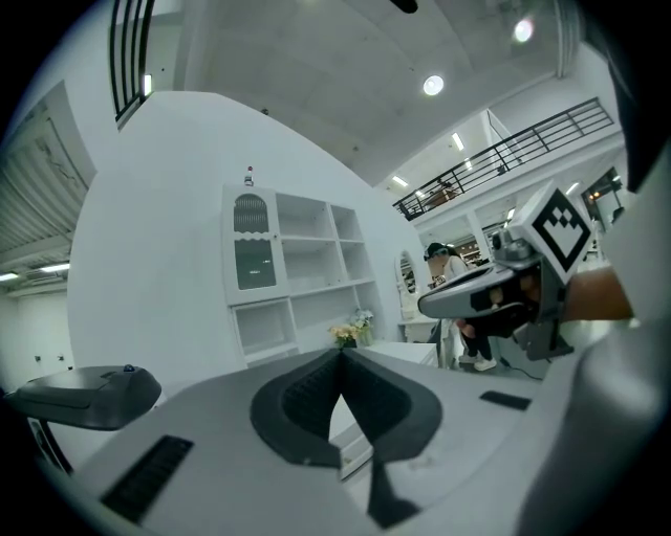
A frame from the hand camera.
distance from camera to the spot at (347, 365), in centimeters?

9.6 centimeters

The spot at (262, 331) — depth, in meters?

0.880 meters

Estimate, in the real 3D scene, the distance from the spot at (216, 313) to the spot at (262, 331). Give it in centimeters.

29.2 centimeters

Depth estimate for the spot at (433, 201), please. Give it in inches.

156.1 inches

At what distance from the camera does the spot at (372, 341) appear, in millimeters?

1175 millimeters

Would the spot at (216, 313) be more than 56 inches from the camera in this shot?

no

